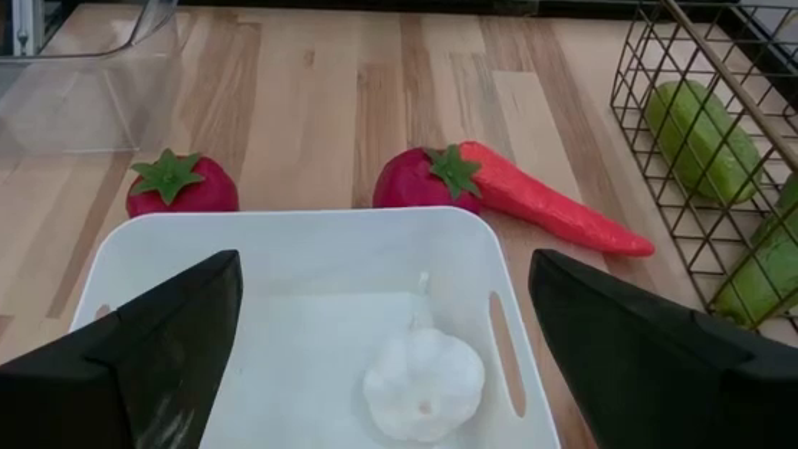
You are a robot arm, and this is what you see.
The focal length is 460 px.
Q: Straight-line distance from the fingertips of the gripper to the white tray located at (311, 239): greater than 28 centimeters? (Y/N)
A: N
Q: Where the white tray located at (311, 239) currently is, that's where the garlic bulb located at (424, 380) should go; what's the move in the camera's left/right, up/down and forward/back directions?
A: left 5.6 centimeters, up 6.1 centimeters, forward 4.7 centimeters
